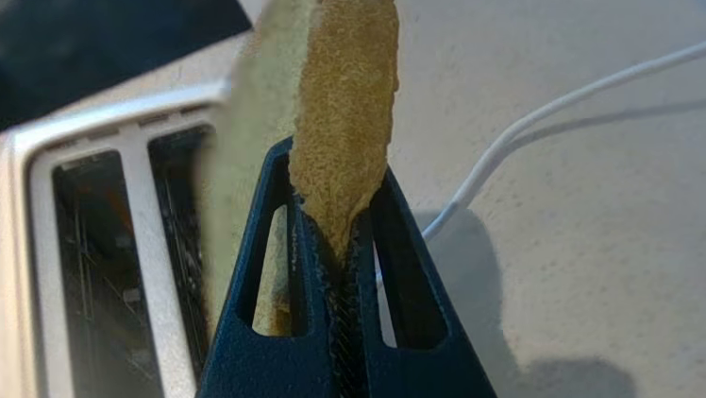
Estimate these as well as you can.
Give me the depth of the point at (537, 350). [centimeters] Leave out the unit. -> 38.6
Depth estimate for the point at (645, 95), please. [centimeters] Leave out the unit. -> 48.7
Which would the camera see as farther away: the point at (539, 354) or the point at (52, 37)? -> point at (52, 37)
